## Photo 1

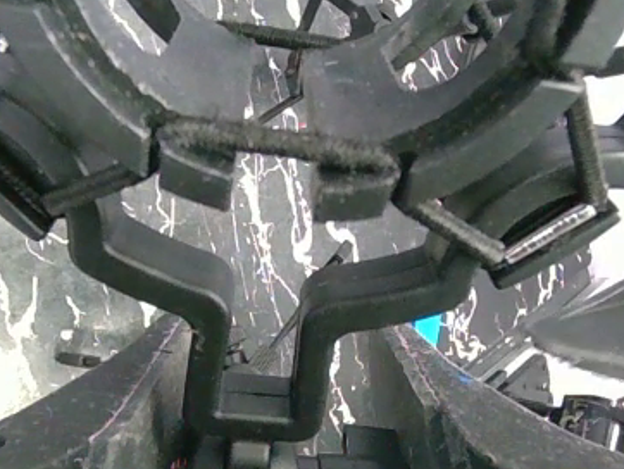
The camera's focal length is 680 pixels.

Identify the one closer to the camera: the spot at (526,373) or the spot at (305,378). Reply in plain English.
Of the spot at (526,373) and the spot at (305,378), the one in front from the camera's view is the spot at (305,378).
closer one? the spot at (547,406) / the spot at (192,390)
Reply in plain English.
The nearer to the camera, of the spot at (547,406) and the spot at (192,390), is the spot at (192,390).
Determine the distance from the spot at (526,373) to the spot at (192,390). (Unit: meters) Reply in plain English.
The estimated distance from the spot at (192,390) to the spot at (526,373) is 0.683 m.
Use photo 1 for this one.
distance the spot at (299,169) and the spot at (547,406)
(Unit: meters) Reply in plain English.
The 3D distance between the spot at (299,169) and the spot at (547,406) comes to 0.391 m.
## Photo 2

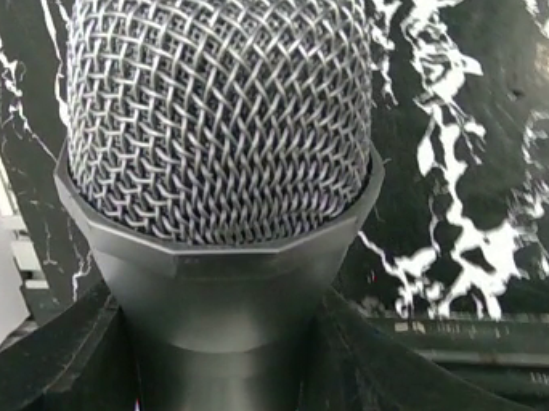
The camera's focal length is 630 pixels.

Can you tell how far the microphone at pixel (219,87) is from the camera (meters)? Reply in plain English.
From the lens, the microphone at pixel (219,87) is about 0.081 m away.
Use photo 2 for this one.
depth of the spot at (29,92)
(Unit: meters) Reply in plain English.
The distance between the lens and the spot at (29,92) is 0.319 m.
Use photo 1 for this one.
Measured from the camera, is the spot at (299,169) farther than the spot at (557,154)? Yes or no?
yes
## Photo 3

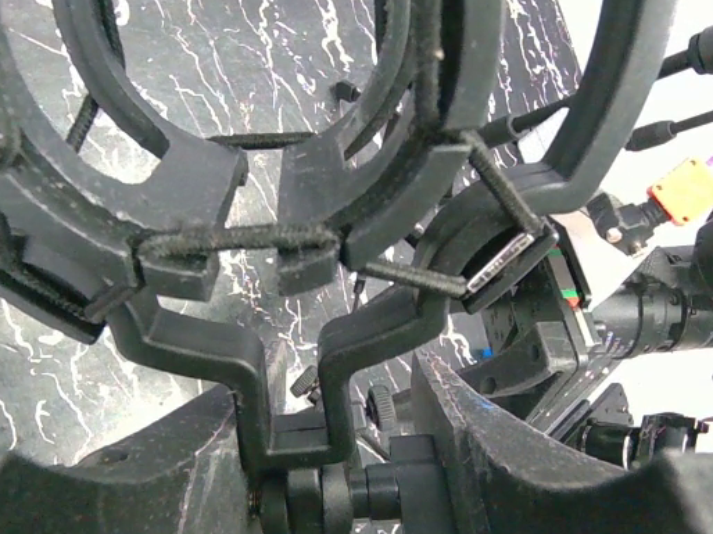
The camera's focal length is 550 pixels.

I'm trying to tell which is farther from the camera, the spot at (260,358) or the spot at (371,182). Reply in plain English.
Comparing the spot at (371,182) and the spot at (260,358), the more distant object is the spot at (260,358).
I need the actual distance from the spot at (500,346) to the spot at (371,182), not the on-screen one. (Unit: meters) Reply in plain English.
The distance from the spot at (500,346) to the spot at (371,182) is 0.247 m.
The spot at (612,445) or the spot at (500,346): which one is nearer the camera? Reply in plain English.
From the camera's viewpoint, the closer of the spot at (612,445) and the spot at (500,346) is the spot at (500,346).
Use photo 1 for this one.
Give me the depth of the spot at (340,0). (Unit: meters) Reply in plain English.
The spot at (340,0) appears at a camera distance of 0.503 m.
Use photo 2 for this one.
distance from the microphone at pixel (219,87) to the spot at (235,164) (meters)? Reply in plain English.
The Euclidean distance from the microphone at pixel (219,87) to the spot at (235,164) measures 0.011 m.
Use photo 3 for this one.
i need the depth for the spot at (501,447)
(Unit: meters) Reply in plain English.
The spot at (501,447) has a depth from the camera of 0.078 m.
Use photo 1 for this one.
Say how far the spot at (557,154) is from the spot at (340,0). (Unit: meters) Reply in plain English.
The estimated distance from the spot at (340,0) to the spot at (557,154) is 0.459 m.
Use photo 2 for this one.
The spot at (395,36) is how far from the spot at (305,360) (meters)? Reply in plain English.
The direct distance between the spot at (305,360) and the spot at (395,36) works out to 0.176 m.
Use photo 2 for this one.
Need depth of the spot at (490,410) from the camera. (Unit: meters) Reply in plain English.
The distance from the camera to the spot at (490,410) comes out to 0.072 m.
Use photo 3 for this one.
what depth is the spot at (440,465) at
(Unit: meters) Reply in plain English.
Looking through the camera, the spot at (440,465) is about 0.070 m away.
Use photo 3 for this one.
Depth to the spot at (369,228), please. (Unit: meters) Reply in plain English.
In camera coordinates, the spot at (369,228) has a depth of 0.071 m.
